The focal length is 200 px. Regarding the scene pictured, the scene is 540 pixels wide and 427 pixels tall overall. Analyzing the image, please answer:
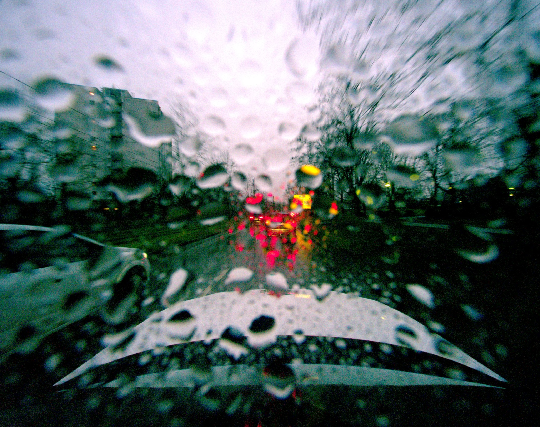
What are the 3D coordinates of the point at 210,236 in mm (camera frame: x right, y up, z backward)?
(-4372, -1612, -13876)

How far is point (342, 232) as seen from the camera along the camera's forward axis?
497 inches

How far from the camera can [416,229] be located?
501 inches

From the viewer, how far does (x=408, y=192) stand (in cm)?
4094

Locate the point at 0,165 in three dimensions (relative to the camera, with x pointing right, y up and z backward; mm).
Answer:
(-27342, 4609, -20244)

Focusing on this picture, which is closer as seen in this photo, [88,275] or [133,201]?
[88,275]

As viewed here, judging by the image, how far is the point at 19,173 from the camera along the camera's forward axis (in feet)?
71.4

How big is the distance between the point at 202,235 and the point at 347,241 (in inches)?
351

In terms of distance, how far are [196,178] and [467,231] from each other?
35668mm

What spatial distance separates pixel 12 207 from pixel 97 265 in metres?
33.7

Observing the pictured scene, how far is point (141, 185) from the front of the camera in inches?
1469

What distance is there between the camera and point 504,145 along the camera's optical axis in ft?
67.2

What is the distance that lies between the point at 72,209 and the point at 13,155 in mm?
8407

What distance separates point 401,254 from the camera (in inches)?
249

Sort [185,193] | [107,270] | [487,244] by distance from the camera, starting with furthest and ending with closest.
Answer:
[185,193] > [487,244] > [107,270]

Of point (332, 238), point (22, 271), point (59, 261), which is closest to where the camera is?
point (22, 271)

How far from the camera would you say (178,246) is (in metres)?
9.84

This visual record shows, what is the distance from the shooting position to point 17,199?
69.2 feet

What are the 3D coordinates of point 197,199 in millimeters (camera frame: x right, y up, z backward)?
(-13704, 2188, -36270)

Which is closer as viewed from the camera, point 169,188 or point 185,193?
point 185,193

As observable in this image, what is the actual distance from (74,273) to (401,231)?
13395 millimetres

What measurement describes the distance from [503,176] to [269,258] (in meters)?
29.0

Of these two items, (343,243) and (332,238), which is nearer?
(343,243)
